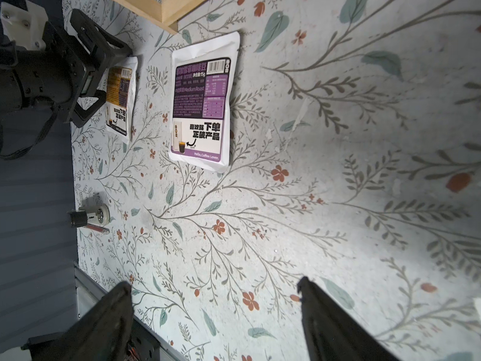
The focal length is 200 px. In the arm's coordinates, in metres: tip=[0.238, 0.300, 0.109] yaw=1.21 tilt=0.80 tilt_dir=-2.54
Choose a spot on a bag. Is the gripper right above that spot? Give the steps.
Bag: at (204, 62)
Where the gripper would land: (296, 238)
Gap right in the image ≈ -0.093 m
Gap up in the image ≈ 0.158 m
Image right, in the arm's axes = (cos(yaw), sin(yaw)) = (cos(1.21), sin(1.21)) = (0.353, 0.936)
Image up, in the arm's axes = (-sin(yaw), cos(yaw)) = (-0.936, 0.353)
Move = gap right × image right + gap up × image up = -0.093 × (0.353, 0.936) + 0.158 × (-0.936, 0.353) = (-0.181, -0.031) m
Goal = tip + move = (0.238, 0.300) + (-0.181, -0.031) = (0.057, 0.269) m
Length of the move = √((-0.181)² + (-0.031)²) = 0.184 m
Lined up (within 0.02 m)? 0.184 ≥ 0.02, so no
